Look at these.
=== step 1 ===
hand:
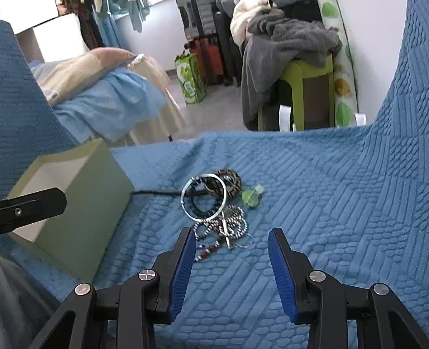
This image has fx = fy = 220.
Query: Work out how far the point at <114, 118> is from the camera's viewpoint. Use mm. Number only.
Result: 672
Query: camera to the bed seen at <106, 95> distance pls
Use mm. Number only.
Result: 636
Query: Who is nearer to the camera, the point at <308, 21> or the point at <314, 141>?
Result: point at <314, 141>
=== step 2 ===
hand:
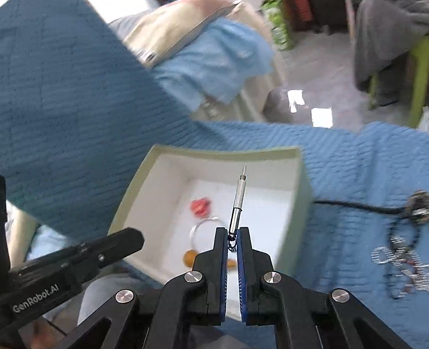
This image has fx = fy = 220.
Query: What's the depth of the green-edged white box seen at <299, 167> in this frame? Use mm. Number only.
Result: 206
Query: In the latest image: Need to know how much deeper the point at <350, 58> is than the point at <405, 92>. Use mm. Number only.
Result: 283
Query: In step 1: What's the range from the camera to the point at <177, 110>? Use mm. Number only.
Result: 1039
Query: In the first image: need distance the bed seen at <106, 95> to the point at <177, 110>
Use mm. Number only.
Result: 445
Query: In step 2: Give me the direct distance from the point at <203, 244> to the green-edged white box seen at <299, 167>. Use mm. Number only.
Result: 207
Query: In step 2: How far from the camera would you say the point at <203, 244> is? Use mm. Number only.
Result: 340
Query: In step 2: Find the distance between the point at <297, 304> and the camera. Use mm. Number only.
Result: 60
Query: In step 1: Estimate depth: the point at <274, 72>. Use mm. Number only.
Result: 636
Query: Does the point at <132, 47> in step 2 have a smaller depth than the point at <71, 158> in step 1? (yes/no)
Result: no
